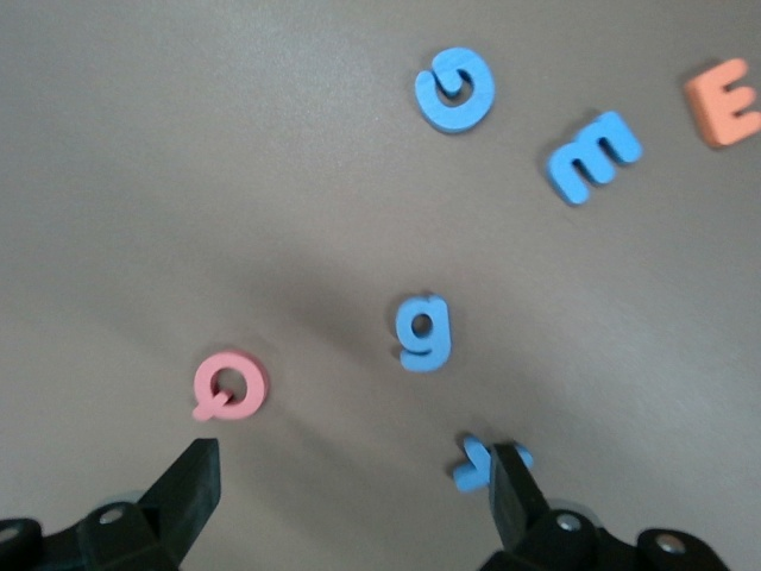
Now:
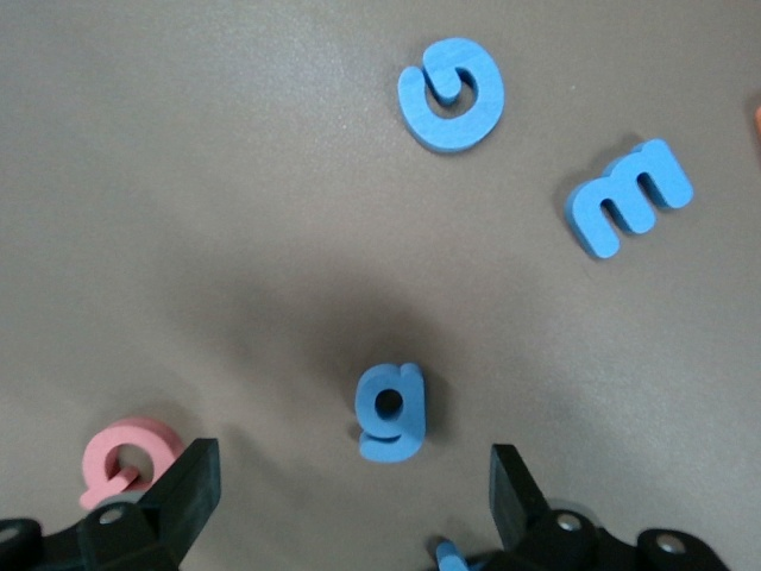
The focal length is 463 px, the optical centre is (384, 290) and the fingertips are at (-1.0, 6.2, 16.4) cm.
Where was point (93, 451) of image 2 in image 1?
[202, 372]
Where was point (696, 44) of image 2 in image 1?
[636, 38]
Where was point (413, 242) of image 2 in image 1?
[432, 202]
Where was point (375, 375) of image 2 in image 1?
[410, 304]
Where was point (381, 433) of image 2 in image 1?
[417, 348]
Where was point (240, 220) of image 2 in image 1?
[303, 194]
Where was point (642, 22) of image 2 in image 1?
[594, 24]
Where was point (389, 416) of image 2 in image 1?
[422, 335]
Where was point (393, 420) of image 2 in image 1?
[425, 338]
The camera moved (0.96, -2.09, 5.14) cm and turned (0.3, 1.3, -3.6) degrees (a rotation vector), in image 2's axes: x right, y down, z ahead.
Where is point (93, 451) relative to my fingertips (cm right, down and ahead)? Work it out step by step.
Match in image 1: (202, 372)
Lens distortion: small
Without the rotation = (202, 372) rotated by (-0.3, -1.3, 3.6) degrees = (185, 363)
Disparity in x = 185 − 93 = 92 px
Pixels from centre = 185 − 384 = -199 px
Depth = (focal length × move right − pixels from centre × move ahead) ÷ disparity = (463 × 0.96 − (-199) × 5.14) ÷ 92 = (444.48 − (-1022.86)) ÷ 92 = 1467.34 ÷ 92 = 15.9 cm
Right of the camera = (x − centre x) × depth ÷ focal length = (93 − 384) × 15.9 ÷ 463 = -10.0 cm
Down from the camera = (y − centre y) × depth ÷ focal length = (451 − 290) × 15.9 ÷ 463 = 5.5 cm
Offset = (right, down, depth) − fingertips = (-10.0, 5.5, 15.9) − (-1.0, 6.2, 16.4) = (-9.0, -0.7, -0.5) cm
Between the fingers? no
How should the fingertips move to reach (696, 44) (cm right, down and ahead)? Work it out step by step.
Match in image 1: (636, 38)
Lens distortion: small
Without the rotation = (636, 38) rotated by (-0.3, -1.3, 3.6) degrees = (637, 60)
Disparity in x = 637 − 696 = -59 px
Pixels from centre = 637 − 384 = 253 px
Depth = (focal length × move right − pixels from centre × move ahead) ÷ disparity = (463 × 0.96 − 253 × 5.14) ÷ (-59) = (444.48 − 1300.42) ÷ (-59) = -855.94 ÷ (-59) = 14.5 cm
Right of the camera ≈ 9.9 cm
Down from the camera ≈ -7.8 cm
Offset = (right, down, depth) − fingertips = (9.9, -7.8, 14.5) − (-1.0, 6.2, 16.4) = (10.9, -14.0, -1.9) cm
Between the fingers? no
